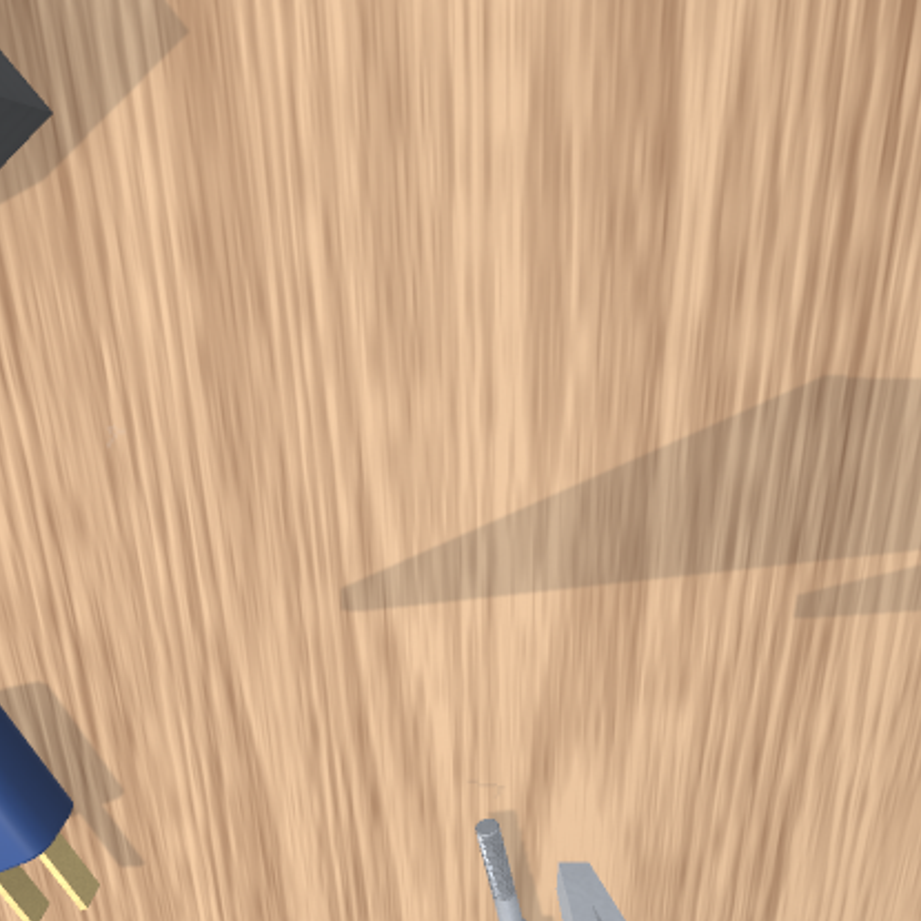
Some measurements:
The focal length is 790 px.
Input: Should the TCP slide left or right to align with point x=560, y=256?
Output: right
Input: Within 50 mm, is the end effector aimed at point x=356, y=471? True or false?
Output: True.
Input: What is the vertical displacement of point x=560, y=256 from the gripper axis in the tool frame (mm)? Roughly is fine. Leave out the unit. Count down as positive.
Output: -70
